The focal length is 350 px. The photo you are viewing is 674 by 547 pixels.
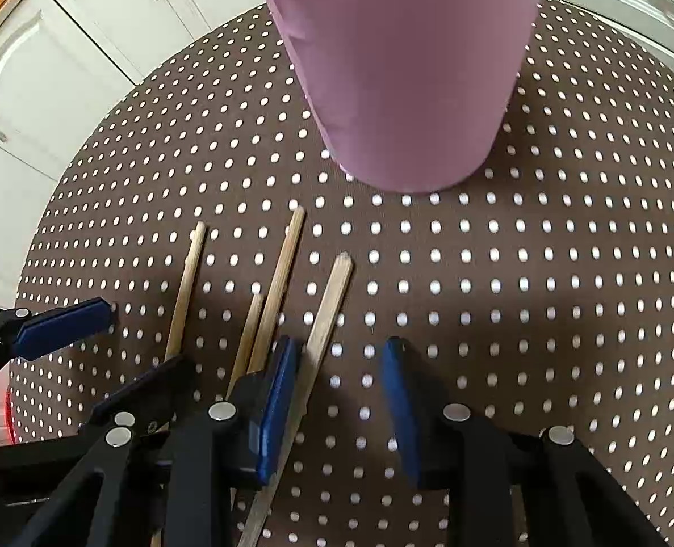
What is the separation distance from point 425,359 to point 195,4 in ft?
2.736

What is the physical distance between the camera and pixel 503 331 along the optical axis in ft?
0.362

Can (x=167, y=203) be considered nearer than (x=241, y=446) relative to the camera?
No

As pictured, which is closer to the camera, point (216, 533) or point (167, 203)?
point (216, 533)

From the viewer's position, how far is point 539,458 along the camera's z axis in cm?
6.5

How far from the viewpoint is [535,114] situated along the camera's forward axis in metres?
0.125

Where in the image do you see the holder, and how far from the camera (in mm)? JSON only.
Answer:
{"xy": [402, 55], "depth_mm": 64}

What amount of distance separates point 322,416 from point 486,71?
11.7cm

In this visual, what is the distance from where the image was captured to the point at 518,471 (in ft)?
0.213

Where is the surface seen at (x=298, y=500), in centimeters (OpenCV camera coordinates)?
(-1.4, 8.4, 10.9)

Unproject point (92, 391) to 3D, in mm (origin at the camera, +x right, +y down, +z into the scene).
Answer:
(-123, 61, 138)

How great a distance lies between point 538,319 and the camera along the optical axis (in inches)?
4.27

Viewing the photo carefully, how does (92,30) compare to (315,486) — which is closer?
(315,486)

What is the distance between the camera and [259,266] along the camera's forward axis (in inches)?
5.21

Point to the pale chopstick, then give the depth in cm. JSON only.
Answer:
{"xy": [329, 310], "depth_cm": 12.0}

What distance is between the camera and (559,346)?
0.105 meters

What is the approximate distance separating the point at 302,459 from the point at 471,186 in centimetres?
11.9

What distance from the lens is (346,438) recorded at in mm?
112
